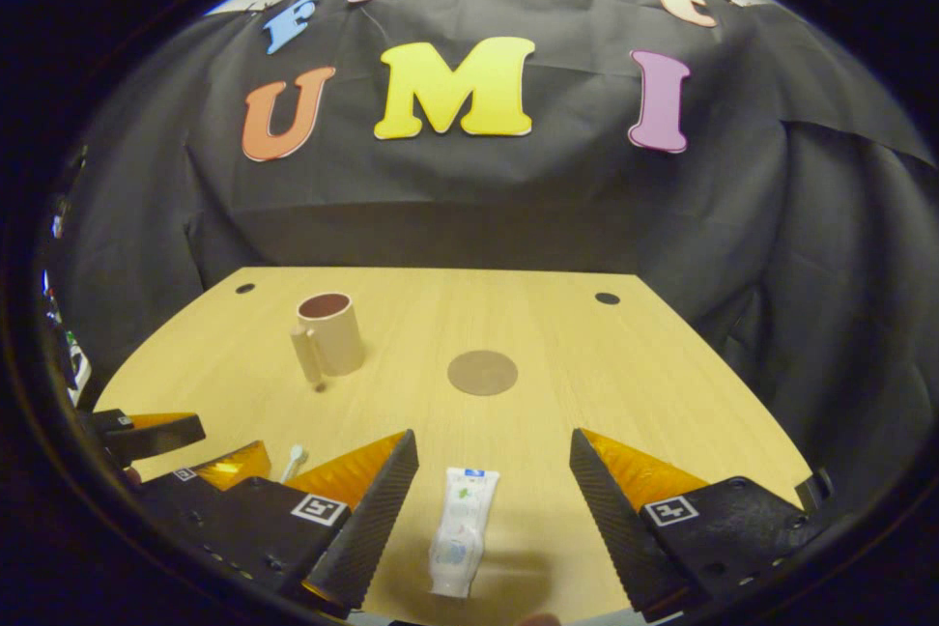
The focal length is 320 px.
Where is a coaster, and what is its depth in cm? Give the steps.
Pixel: (482, 373)
Opposite edges: (447, 373), (517, 373)
Span in the image = 517 - 447 = 70 px
Physical span: about 9.1 cm
Distance = focal length * physical span / span in the image = 320 * 9.1 / 70 = 41.6 cm
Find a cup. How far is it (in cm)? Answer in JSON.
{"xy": [327, 329], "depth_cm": 34.6}
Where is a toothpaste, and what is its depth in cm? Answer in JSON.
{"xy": [456, 550], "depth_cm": 18.8}
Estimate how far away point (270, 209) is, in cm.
67.5
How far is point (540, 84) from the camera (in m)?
0.512
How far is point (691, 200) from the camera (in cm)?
61.4
